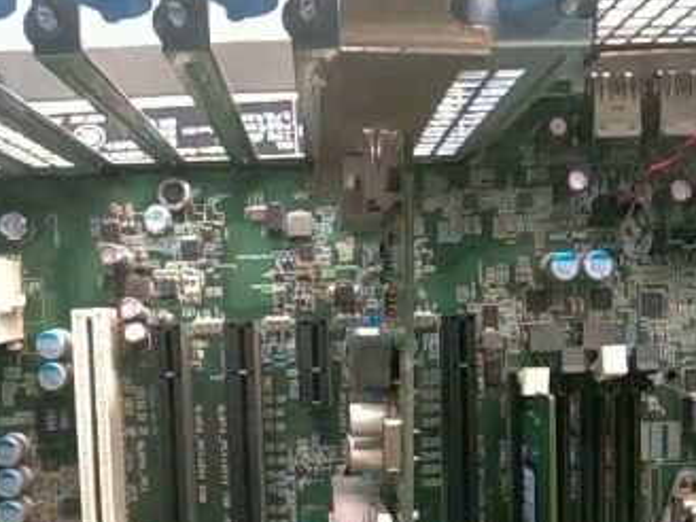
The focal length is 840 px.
From where the camera stands, is the pale metal bracket at (393, 54) or the green motherboard at (648, 266) closer?
The pale metal bracket.
From where the camera stands, is the spot at (470, 28) or the spot at (563, 225) closer?
The spot at (470, 28).
From where the camera stands, is the spot at (310, 26) or the spot at (682, 429) closer?
The spot at (310, 26).
how far away is the spot at (64, 332) from the camera in this shot
Measure in cm.
23.6 cm.
How far does the camera sit from the spot at (83, 463), in cm?
22.5 cm.
From this vantage point, how far off is the spot at (185, 145), in cm?
21.6 cm.
